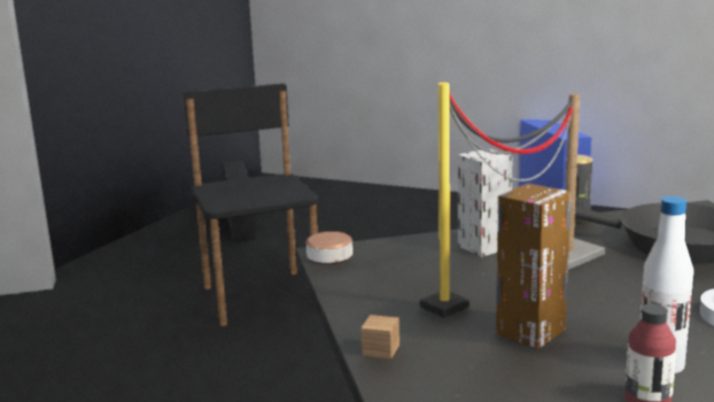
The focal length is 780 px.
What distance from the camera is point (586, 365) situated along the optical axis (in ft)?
3.427

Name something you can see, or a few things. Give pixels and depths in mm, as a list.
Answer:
- cube (380, 337): 1081 mm
- box (532, 263): 1065 mm

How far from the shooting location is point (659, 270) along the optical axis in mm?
982

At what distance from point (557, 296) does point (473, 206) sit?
1.147ft

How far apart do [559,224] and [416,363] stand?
0.276m

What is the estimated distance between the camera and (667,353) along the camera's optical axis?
2.993ft

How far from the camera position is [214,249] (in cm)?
293.8

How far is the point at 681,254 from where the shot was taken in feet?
3.204

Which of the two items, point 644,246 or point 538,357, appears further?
point 644,246

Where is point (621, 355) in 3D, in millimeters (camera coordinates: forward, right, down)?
(1067, 365, 213)

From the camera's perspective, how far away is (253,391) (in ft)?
8.420

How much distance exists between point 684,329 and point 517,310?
0.224 metres

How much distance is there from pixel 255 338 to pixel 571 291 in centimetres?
183.6

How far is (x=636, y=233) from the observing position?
1401mm

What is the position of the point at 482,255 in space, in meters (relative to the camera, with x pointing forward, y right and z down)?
(1.434, 0.232, 0.101)

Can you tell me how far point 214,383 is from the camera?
2.626m
